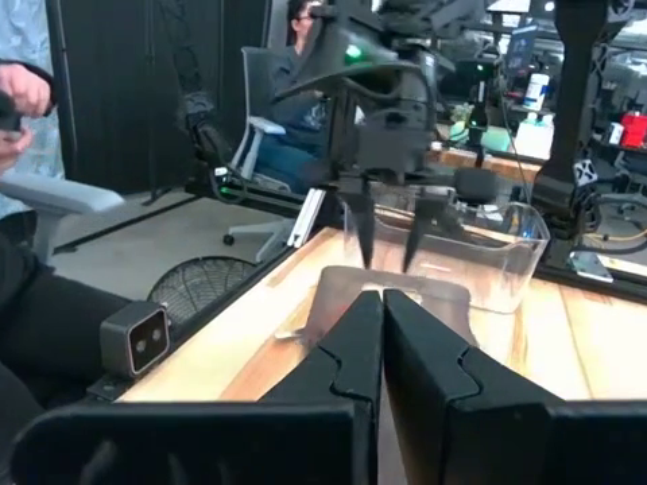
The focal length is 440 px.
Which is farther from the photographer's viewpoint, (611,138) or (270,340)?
(611,138)

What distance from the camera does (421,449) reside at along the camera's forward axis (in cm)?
7.2

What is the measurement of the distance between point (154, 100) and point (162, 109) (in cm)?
8.6

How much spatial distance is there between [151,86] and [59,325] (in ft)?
9.292

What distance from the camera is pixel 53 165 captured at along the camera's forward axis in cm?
250.1

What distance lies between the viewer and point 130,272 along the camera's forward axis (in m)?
2.207

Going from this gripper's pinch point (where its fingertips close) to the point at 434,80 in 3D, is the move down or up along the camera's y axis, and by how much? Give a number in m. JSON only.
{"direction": "up", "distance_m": 0.166}

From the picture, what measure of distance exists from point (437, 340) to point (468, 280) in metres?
0.486

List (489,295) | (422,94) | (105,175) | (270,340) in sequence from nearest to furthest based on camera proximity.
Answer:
(422,94), (270,340), (489,295), (105,175)

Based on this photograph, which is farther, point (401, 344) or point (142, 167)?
point (142, 167)

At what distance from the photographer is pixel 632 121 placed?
331.7cm

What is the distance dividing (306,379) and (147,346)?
1.094 feet

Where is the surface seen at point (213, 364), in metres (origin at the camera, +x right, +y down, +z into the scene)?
(-0.096, 0.107, 0.392)

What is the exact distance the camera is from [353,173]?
0.396 m

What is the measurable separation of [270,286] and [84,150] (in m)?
2.642

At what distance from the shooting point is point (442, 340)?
0.076 metres

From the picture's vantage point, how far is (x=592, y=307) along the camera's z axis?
22.67 inches

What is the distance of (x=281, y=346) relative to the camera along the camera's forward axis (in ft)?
1.400

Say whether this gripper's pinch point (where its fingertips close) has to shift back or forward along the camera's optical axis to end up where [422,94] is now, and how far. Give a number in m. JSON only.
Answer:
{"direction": "forward", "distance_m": 0.271}

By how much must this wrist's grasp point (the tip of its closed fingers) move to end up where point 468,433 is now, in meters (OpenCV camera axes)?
(0.000, 0.004, -0.057)

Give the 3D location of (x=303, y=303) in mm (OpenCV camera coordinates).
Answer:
(-21, 70, 506)

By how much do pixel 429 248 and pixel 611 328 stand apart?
25.4cm

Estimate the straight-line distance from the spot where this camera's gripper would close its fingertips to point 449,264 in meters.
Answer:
0.447

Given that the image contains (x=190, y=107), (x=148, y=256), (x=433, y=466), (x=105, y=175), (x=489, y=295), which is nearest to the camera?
(x=433, y=466)

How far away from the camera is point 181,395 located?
0.353m

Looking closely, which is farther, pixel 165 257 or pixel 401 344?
pixel 165 257

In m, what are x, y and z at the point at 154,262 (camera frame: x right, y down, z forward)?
(-0.877, 0.102, 2.339)
